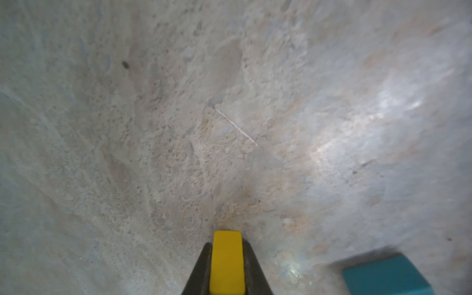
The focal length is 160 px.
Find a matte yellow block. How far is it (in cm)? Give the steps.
Location: (227, 272)
Edges: (211, 262), (243, 262)
Span in the image = 243 − 211 = 32 px
Actual span ≈ 1.4 cm
Depth = focal length × actual span / span in the image = 160 × 1.4 / 32 = 7.0 cm
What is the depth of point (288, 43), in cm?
5.6
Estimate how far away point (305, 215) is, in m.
0.079
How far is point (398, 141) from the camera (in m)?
0.061
